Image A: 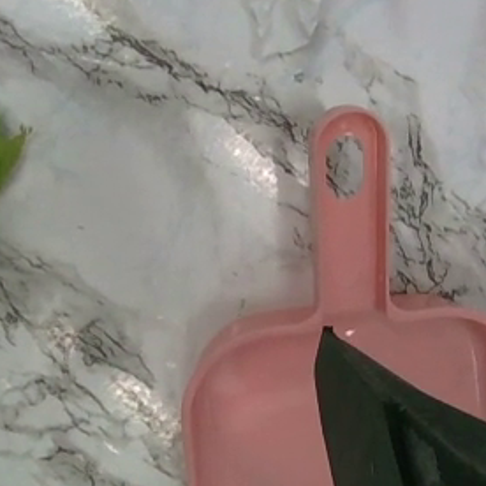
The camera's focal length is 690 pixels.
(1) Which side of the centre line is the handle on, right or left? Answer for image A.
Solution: right
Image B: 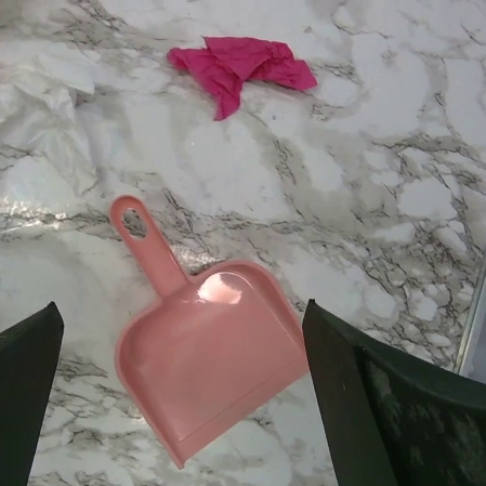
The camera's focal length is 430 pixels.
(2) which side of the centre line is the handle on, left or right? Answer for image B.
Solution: left
